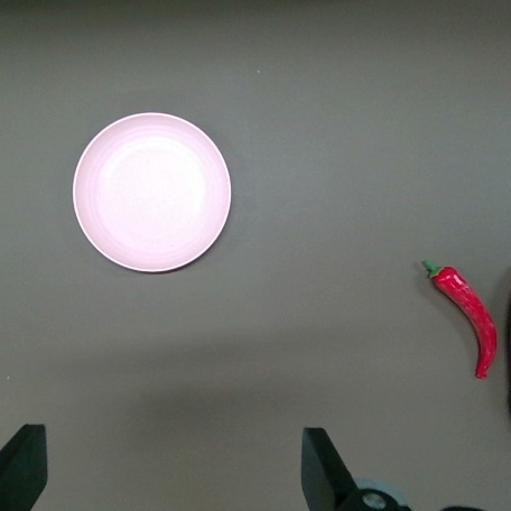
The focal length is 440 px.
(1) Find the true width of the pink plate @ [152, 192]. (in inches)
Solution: Maybe 7.8 in.
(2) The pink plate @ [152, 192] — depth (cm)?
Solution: About 56.3 cm from the camera.
